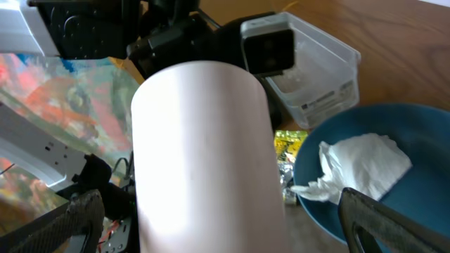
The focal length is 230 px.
gripper advance to level with the large dark blue bowl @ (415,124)	0.197 m
the large dark blue bowl lateral side relative to the gripper	Right
